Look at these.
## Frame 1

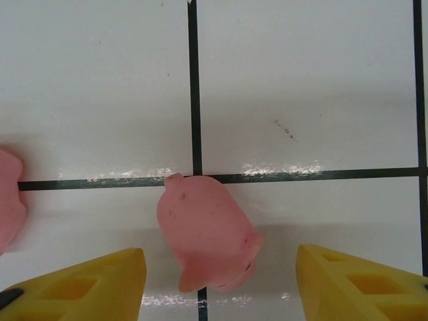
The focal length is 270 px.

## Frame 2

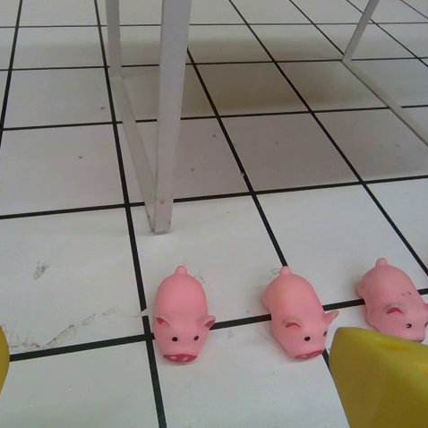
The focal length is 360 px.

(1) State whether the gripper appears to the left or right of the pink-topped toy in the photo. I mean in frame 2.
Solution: Left.
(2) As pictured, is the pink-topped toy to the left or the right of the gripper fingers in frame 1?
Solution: Left.
